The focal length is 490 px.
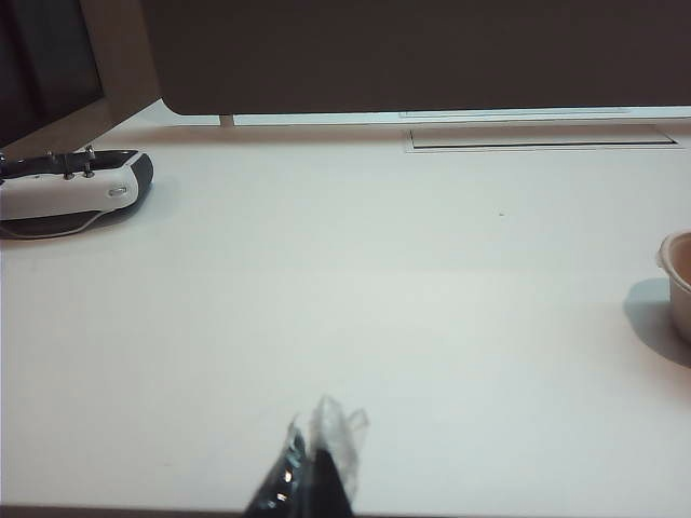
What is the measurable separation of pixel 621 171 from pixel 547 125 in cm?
20.8

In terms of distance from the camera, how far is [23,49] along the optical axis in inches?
62.30

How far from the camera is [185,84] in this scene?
2.673 ft

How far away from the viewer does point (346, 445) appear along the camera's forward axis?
0.902 feet

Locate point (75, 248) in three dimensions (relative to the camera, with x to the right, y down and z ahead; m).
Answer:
(-0.277, -0.012, 0.488)

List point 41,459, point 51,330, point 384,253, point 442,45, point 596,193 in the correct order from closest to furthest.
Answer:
point 41,459 < point 51,330 < point 384,253 < point 596,193 < point 442,45

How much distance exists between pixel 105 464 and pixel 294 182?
413 mm

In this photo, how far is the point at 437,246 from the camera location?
466 mm

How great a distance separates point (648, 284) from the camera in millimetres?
402

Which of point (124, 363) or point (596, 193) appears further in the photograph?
point (596, 193)

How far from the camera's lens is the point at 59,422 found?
0.973 feet

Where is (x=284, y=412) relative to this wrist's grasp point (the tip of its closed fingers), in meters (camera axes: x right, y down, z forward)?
(-0.033, 0.055, 0.202)

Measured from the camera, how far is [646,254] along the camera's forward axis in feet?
1.449

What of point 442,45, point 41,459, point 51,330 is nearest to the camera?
point 41,459

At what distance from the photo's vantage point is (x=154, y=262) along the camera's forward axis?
1.507 feet

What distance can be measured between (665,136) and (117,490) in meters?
0.806

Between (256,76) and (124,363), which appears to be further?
(256,76)

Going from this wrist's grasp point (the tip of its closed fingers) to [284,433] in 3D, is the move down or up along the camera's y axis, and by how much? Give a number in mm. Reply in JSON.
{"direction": "down", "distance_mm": 62}

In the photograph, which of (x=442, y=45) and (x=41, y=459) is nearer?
(x=41, y=459)

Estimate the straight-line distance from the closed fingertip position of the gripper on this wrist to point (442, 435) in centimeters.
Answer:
20.3

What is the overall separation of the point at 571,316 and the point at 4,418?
0.387 meters

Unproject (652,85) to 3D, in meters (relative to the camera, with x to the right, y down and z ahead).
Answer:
(0.462, -0.271, 0.763)

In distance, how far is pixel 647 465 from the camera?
10.15 inches

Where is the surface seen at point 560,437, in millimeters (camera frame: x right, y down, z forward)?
(115, 99, 276)

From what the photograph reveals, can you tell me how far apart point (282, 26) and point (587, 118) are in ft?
1.696

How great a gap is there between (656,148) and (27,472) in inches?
30.61

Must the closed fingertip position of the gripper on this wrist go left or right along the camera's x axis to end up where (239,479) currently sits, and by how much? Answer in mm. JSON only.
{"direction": "left", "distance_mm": 51}
